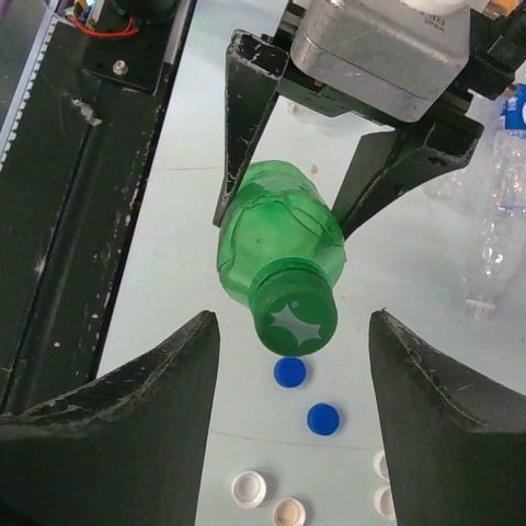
From the fingertips, how far forward (along the gripper axis) is the green bottle?
Answer: 5.3 cm
From the fingertips, how far forward (along the gripper axis) is the white bottle cap @ [250, 487]?
Answer: 3.4 cm
From the fingertips, how far forward (along the gripper axis) is the green cap @ [295, 312]?
Answer: 0.8 cm
From the fingertips, how far forward (along the gripper axis) is the blue cap @ [323, 419]?
Answer: 9.3 cm
Looking at the image, is the blue cap @ [323, 419] situated on the gripper's left or right?
Answer: Right
